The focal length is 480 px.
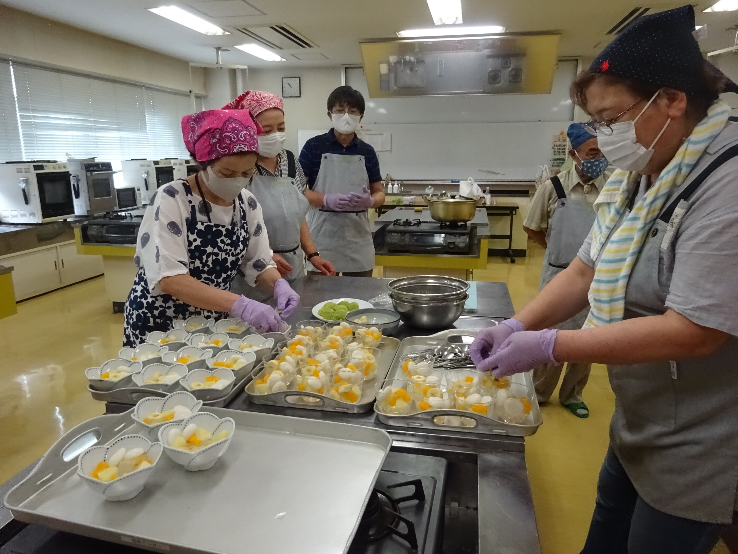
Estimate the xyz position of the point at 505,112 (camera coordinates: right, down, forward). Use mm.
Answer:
(2154, -2602, 7535)

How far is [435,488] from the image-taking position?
3.14 feet

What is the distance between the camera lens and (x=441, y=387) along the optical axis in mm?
1144

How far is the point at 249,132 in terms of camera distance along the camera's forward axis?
154 cm

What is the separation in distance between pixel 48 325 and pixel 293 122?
210 inches

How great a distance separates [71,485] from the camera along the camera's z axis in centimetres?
88

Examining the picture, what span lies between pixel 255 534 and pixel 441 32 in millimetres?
5945

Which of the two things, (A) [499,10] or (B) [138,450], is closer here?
(B) [138,450]

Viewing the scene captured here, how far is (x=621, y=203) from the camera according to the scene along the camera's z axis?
1.17 metres

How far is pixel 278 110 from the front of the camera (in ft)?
6.94

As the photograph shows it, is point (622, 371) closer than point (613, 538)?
Yes

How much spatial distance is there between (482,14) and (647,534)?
512 cm

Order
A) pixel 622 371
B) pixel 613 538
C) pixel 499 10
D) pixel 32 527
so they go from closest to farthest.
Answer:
pixel 32 527, pixel 622 371, pixel 613 538, pixel 499 10

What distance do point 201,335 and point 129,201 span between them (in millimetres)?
5075

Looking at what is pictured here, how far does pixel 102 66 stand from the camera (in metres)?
5.95

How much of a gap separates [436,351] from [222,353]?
591 mm

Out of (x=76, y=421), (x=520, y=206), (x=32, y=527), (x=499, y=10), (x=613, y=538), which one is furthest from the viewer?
(x=520, y=206)

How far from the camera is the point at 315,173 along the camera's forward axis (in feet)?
10.1

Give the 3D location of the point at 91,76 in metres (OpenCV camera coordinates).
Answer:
(-3.41, -2.47, 5.86)

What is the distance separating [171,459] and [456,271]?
3.06 meters

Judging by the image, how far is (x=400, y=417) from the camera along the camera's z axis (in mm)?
1036

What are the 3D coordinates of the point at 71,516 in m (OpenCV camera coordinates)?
(-0.50, 0.40, 0.80)

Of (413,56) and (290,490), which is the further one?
(413,56)
